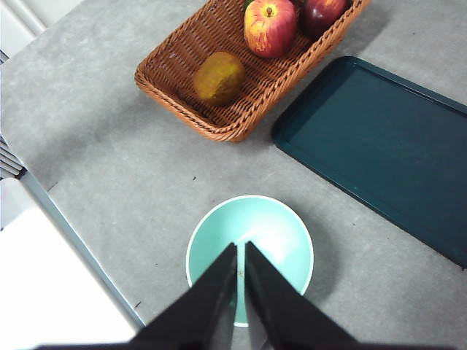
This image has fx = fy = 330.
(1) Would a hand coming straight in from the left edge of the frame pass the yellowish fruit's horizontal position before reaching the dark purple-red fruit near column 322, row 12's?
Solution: Yes.
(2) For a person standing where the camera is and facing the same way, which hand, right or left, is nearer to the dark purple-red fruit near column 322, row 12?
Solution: Right.
